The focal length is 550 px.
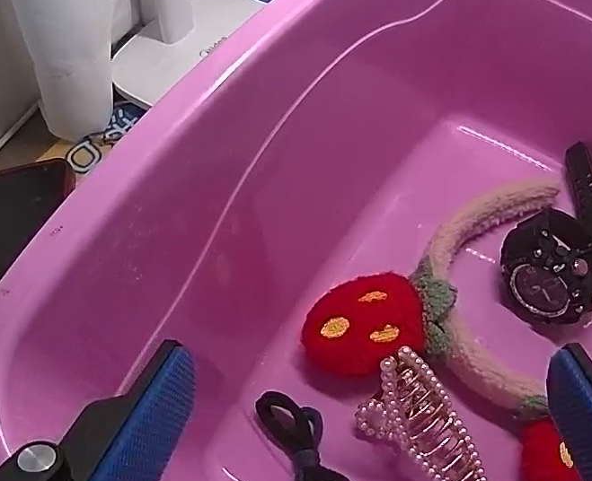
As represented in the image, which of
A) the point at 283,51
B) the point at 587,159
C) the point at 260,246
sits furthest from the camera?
the point at 587,159

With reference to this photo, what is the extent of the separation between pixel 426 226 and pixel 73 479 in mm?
295

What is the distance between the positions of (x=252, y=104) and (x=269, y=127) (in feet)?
0.062

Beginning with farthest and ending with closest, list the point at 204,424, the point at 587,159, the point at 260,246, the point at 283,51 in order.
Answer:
1. the point at 587,159
2. the point at 204,424
3. the point at 260,246
4. the point at 283,51

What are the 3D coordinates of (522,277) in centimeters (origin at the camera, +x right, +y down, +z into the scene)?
(12.8, 2.3, 29.6)

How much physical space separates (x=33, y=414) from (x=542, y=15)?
32.3 cm

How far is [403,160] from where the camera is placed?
35.7 centimetres

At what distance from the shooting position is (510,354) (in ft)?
0.989

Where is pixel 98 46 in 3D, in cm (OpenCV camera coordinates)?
(-13.5, -12.6, 33.5)

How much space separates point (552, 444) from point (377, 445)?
93 mm

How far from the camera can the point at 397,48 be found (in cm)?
26.1

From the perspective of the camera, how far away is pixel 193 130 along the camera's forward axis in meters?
0.159

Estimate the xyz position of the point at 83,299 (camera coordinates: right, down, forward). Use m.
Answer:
(-0.060, 0.017, 0.145)

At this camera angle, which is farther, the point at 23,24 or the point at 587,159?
the point at 587,159

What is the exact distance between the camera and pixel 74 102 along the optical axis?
35.7 cm

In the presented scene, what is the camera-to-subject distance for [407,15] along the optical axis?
0.251 m

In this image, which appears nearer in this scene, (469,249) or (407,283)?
(407,283)

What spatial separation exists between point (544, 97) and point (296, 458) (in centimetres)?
27.4

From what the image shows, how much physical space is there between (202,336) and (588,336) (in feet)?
0.764

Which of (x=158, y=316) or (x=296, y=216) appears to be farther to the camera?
(x=296, y=216)

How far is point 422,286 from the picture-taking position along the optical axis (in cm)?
29.0

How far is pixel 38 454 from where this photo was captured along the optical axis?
80mm

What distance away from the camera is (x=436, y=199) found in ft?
1.161
